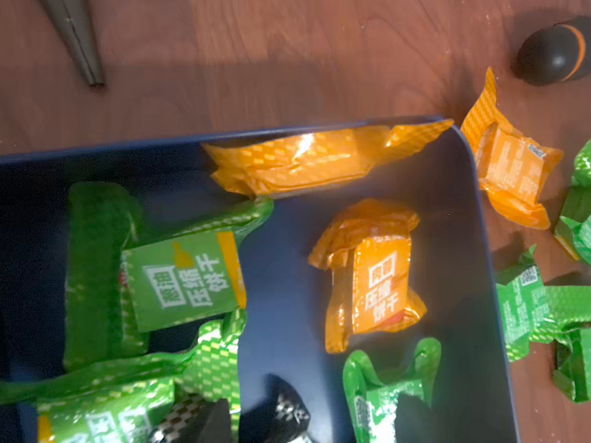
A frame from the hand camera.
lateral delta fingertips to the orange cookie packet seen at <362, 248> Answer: About 2 cm right, I think.
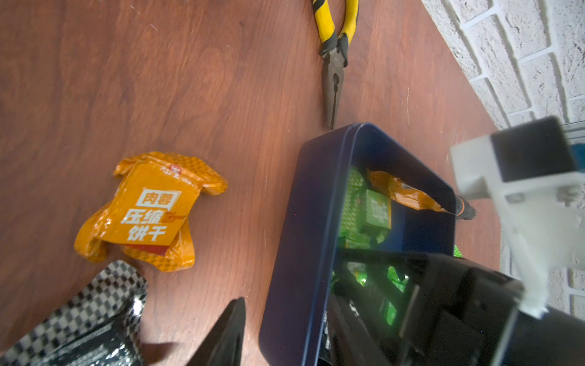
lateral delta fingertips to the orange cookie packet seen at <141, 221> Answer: About 7 cm left, I think.
